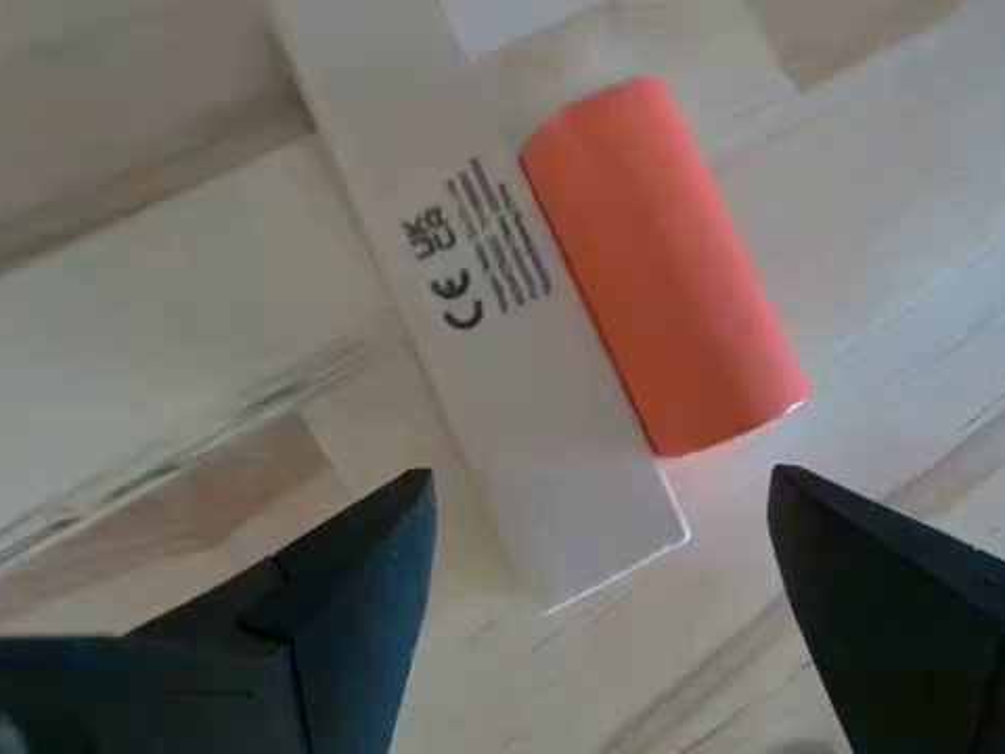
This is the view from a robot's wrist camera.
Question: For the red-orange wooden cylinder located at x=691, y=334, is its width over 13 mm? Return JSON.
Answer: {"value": true}

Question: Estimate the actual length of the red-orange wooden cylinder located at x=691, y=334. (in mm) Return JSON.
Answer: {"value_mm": 64}

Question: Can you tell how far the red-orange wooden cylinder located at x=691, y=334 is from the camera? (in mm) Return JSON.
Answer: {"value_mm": 117}

